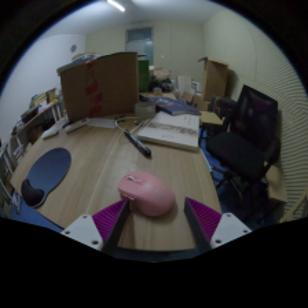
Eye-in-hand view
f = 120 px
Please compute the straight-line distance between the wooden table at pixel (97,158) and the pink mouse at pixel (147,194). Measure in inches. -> 7.8 in
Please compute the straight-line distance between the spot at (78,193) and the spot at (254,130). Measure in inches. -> 51.2 in
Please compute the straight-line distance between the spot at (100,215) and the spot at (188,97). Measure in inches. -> 110.7 in
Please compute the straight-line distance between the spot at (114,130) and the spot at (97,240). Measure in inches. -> 15.9 in
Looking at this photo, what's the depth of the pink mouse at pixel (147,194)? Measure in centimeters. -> 16.9 cm
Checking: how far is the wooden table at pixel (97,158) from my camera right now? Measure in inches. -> 11.7 in
